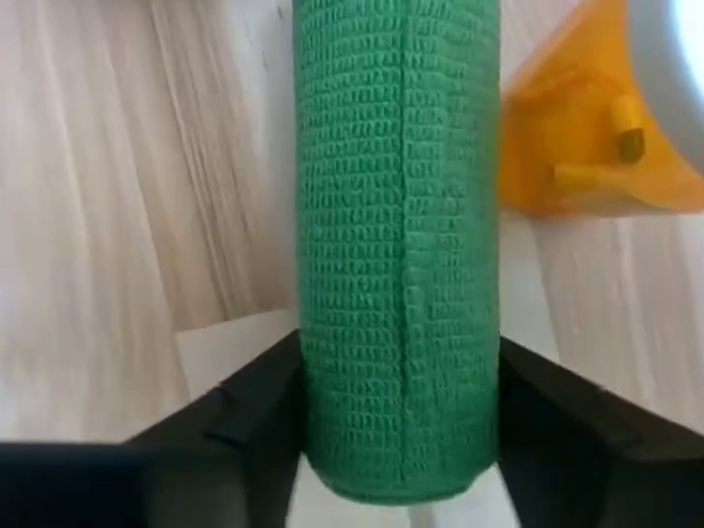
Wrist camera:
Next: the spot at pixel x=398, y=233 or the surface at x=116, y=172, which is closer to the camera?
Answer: The spot at pixel x=398, y=233
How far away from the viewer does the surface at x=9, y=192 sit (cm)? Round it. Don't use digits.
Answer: Eleven centimetres
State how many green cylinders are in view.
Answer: There is one green cylinder.
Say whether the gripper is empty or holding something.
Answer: The gripper is holding something between its dark fingers.
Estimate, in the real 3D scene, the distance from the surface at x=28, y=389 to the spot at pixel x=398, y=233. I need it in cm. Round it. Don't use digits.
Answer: Nine centimetres
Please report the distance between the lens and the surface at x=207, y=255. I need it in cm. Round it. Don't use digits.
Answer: Eleven centimetres
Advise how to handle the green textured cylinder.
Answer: Hold it firmly but gently around its sides so the textured surface isn't crushed.
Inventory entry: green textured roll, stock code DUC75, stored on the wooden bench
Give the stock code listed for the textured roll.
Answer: The stock code is DUC75.
